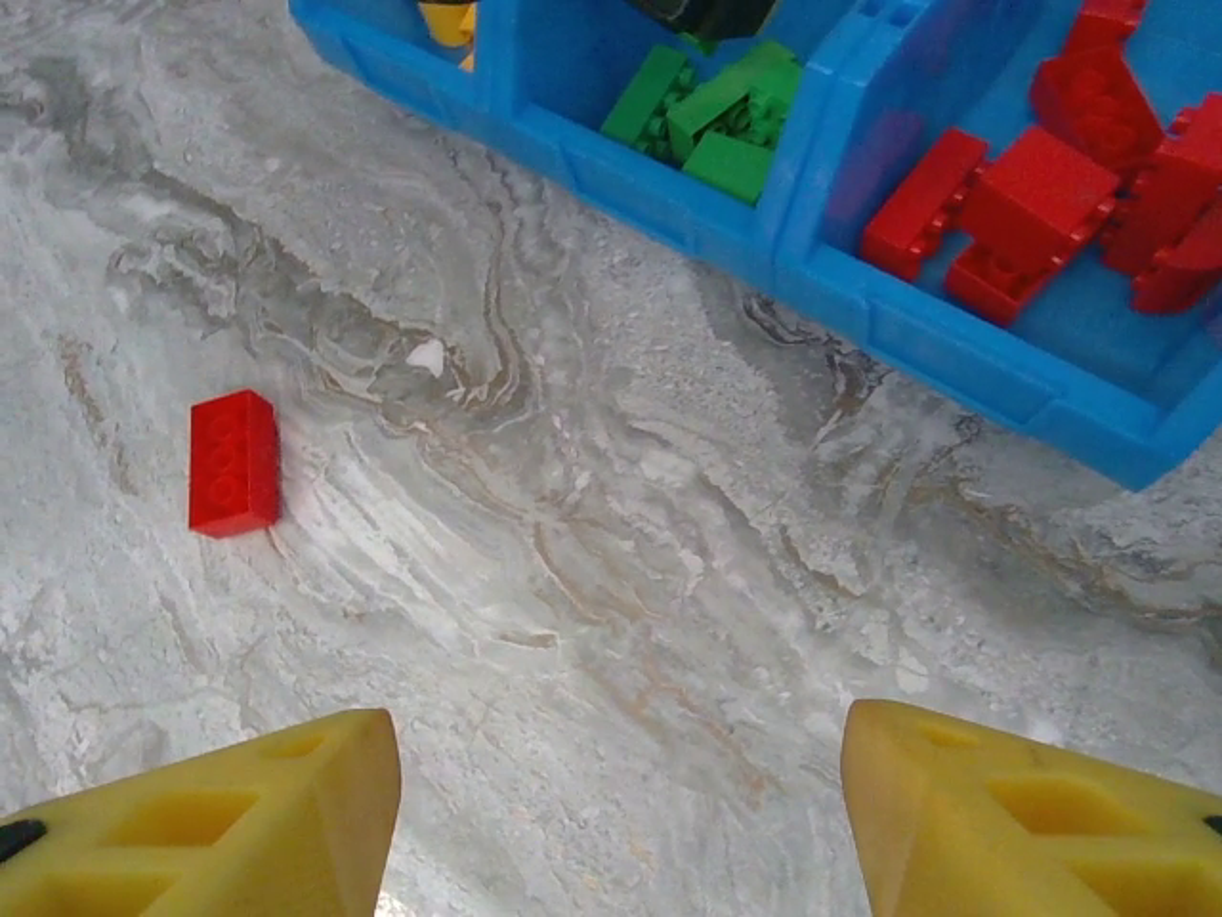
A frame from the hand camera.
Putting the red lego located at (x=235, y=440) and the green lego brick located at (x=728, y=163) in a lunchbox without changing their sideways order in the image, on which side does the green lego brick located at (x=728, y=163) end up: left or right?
right
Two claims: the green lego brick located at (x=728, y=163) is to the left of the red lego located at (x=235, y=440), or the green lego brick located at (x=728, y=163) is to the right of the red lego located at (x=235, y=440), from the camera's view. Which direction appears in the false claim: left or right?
left
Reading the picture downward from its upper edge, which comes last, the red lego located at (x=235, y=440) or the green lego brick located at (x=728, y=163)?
the red lego
